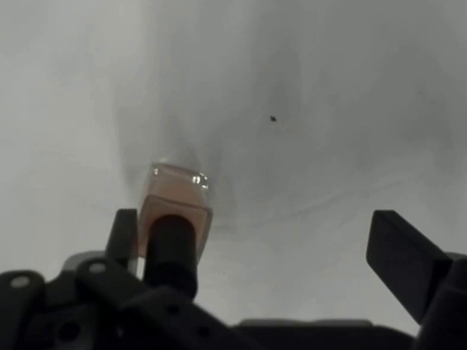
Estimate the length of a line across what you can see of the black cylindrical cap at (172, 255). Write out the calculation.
True size ~ 1.6 cm
Edges: (147, 252), (195, 258)
Size in pixels = sqrt((195 - 147)**2 + (258 - 252)**2) = 48 px
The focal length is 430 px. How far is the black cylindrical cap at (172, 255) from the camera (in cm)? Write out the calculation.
Depth = focal length * true size / size in pixels = 430 * 1.6 / 48 = 14.3 cm
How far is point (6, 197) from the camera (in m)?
0.209
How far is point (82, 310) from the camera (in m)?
0.111
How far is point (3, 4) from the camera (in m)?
0.182
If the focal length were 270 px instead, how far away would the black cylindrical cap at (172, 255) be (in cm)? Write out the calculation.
Depth = focal length * true size / size in pixels = 270 * 1.6 / 48 = 9.0 cm
